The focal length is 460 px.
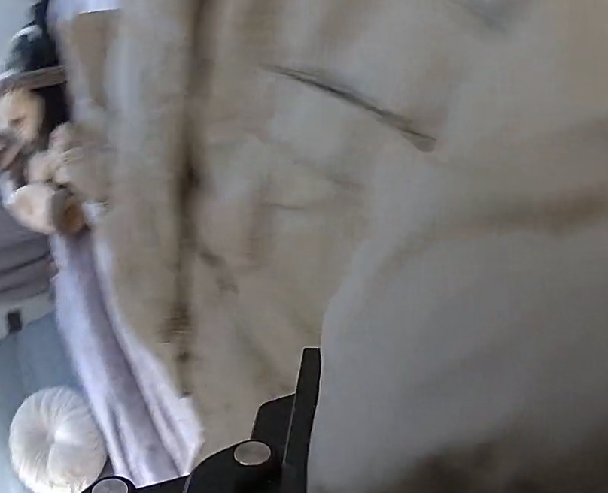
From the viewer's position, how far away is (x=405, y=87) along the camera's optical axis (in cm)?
15.2

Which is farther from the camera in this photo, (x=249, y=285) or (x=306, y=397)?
(x=249, y=285)

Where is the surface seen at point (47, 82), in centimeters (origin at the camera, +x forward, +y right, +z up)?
(75.4, -49.8, 31.1)

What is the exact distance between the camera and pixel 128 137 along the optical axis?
35.7 centimetres

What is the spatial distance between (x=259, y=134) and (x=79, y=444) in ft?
4.26

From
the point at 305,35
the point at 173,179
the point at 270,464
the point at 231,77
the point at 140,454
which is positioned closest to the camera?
the point at 270,464

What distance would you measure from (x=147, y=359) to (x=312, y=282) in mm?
656

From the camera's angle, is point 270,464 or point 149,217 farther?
point 149,217

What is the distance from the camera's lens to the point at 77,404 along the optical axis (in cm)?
126.3

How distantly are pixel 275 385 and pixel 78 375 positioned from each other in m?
1.33

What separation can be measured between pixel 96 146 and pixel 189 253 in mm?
197

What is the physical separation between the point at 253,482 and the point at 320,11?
0.570ft

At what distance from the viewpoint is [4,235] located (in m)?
1.74

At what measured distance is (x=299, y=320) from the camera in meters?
0.25

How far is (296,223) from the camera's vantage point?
0.23 m

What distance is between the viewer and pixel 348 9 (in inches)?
6.54

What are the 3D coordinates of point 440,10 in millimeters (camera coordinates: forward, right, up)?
(132, 43, 77)

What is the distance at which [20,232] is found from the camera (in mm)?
1791

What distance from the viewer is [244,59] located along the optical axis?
0.23 meters

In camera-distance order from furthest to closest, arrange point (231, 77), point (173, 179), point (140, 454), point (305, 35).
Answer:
point (140, 454) → point (173, 179) → point (231, 77) → point (305, 35)

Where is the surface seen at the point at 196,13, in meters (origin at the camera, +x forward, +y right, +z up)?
(0.233, -0.062, 0.130)

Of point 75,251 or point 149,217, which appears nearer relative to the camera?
point 149,217

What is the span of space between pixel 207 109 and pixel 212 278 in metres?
0.13
